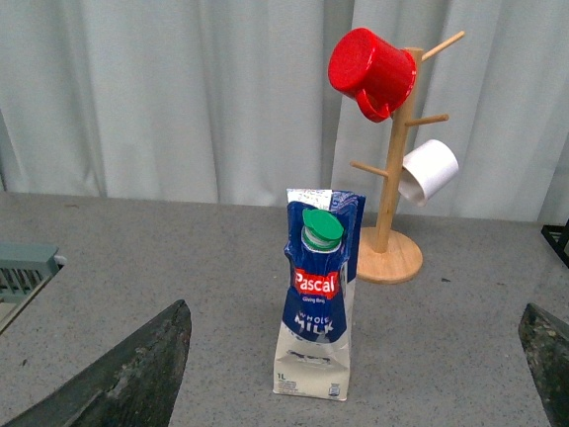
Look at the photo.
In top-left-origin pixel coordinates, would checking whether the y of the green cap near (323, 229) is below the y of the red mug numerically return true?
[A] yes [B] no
[B]

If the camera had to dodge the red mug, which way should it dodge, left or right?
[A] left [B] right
[A]

